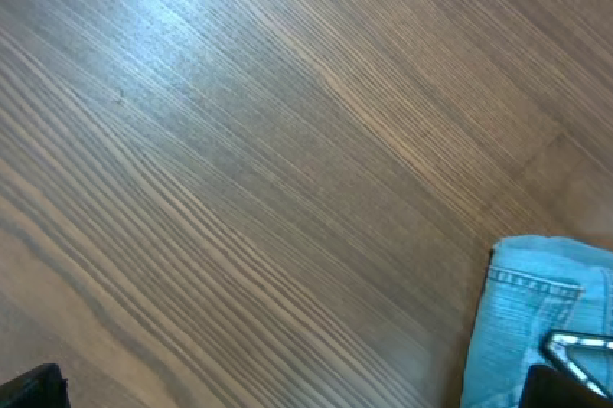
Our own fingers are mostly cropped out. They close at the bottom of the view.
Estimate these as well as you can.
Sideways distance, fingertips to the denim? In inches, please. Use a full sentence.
In the left-right direction, the denim is displaced from the claw by 7.5 inches to the right.
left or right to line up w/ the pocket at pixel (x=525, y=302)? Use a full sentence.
To grasp the pocket, the jaws have to slide right.
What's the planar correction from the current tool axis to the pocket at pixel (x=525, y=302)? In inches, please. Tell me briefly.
Shift 6.3 inches to the right and 4.8 inches down.
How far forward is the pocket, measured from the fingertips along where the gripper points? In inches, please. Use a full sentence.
The pocket lies ahead of the gripper tips, along the gripper axis, by 7.9 inches.
